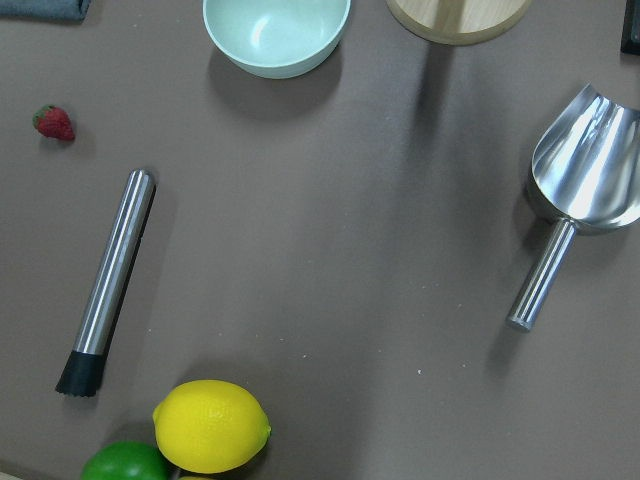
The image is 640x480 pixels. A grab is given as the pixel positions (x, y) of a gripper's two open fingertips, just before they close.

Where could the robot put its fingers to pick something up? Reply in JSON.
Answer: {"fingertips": [[47, 144], [69, 108]]}

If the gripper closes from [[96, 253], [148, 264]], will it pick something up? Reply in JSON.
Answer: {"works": true}

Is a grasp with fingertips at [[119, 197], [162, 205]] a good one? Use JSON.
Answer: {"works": false, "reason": "off_balance"}

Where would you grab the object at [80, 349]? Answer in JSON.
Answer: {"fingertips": [[94, 273], [138, 283]]}

